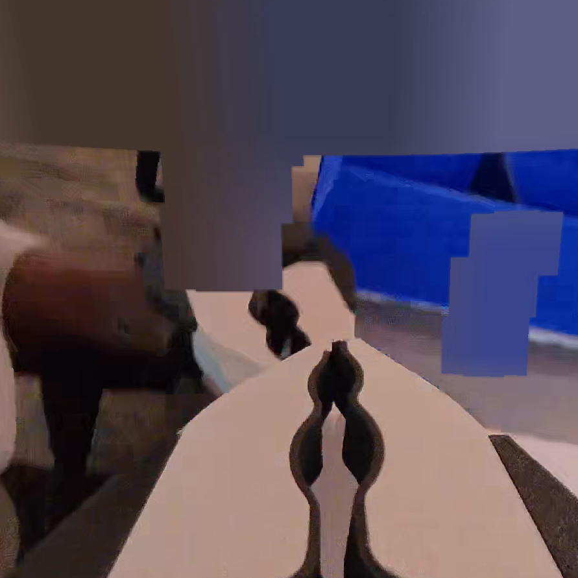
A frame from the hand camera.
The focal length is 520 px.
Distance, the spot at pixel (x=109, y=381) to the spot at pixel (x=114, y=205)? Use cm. approx. 153.5 cm
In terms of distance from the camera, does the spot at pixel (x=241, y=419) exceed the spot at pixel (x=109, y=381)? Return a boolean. false
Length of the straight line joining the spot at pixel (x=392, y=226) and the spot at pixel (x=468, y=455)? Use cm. approx. 29.0 cm
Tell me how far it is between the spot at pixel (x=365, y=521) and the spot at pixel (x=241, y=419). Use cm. approx. 3.3 cm
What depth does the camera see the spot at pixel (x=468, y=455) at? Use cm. approx. 8.3 cm
